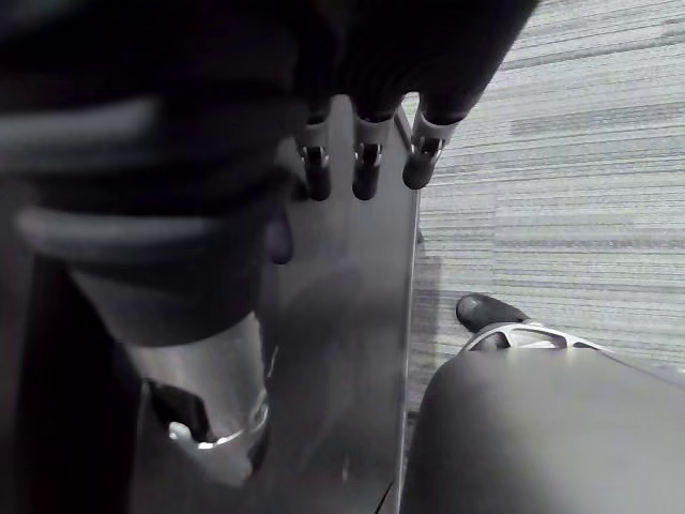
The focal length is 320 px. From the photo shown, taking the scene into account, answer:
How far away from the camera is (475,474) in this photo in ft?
0.47

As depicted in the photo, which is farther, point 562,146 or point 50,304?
point 562,146

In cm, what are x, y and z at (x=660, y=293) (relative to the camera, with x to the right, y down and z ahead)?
(50.1, 3.9, 48.5)

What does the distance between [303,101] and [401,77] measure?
20 millimetres

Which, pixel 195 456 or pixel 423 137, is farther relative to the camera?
pixel 423 137

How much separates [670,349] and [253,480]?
640 mm

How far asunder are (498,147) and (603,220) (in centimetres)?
22.1

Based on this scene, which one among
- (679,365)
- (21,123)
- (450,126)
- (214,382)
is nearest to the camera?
(21,123)

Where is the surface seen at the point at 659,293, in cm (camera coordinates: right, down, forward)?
(50.0, 3.9, 48.6)

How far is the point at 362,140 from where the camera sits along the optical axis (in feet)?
0.43

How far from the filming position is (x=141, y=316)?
5.0cm

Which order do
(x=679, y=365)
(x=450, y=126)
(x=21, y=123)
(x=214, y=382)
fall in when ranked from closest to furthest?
(x=21, y=123) → (x=214, y=382) → (x=450, y=126) → (x=679, y=365)

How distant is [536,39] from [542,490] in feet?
2.60

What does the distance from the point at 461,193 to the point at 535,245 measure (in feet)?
0.55

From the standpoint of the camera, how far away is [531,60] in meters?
0.62

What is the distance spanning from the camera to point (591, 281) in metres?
0.53

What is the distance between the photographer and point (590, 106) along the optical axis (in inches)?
22.08

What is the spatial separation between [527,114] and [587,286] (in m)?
0.33

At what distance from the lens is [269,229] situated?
9.5 cm

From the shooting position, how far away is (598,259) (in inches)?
20.79

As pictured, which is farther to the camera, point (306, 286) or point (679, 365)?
point (679, 365)

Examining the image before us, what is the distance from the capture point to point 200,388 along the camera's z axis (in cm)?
6.1

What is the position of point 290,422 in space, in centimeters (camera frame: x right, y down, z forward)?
(-2.0, 7.3, 15.2)
